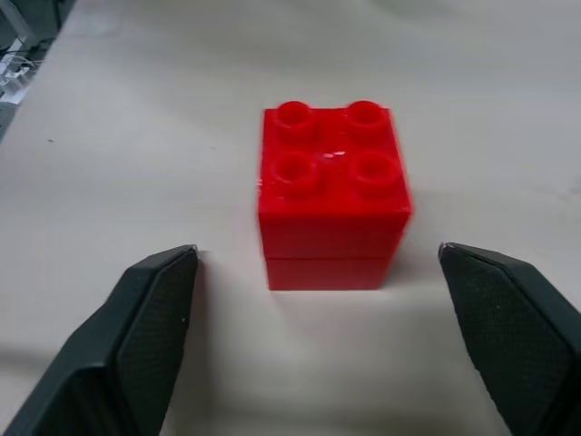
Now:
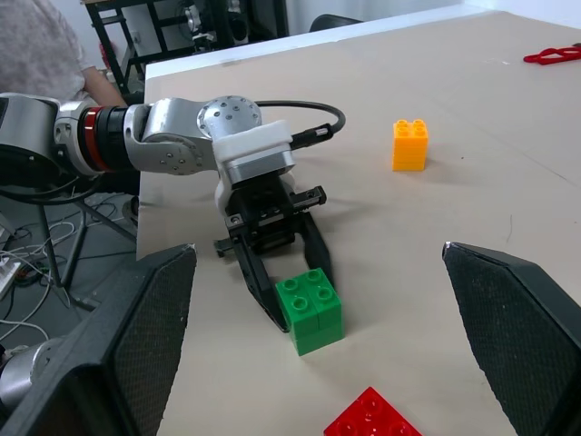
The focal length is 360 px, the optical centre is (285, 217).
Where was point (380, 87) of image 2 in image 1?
out of view
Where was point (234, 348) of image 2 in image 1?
[188, 82]
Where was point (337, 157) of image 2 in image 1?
out of view
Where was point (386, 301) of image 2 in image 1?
[435, 71]
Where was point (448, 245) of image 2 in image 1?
on the gripper
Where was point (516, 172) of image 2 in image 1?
out of view
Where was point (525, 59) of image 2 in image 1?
out of view
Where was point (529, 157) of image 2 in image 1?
out of view
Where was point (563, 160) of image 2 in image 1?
out of view
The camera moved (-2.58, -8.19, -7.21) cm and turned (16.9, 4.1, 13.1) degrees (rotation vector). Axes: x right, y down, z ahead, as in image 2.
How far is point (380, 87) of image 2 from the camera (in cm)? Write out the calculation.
Match in image 1: out of view, so can't triangulate
Depth by eye ≈ 52.5 cm
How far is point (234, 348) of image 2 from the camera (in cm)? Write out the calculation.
Match in image 1: (188, 82)
Lens distortion: small
With the camera's turn undone = (188, 82) rotated by (-16.9, -4.1, -13.1) degrees = (150, 218)
Shift in y = 218 - 348 = -130 px
Pixels from centre = 218 - 217 = 1 px
Depth = (focal length · move down - pixels from centre · move ahead) / shift = (360 · (-8.19) - 1 · (-7.21)) / (-130) = (-2948.4 - (-7.21)) / (-130) = -2941.19 / (-130) = 22.6 cm
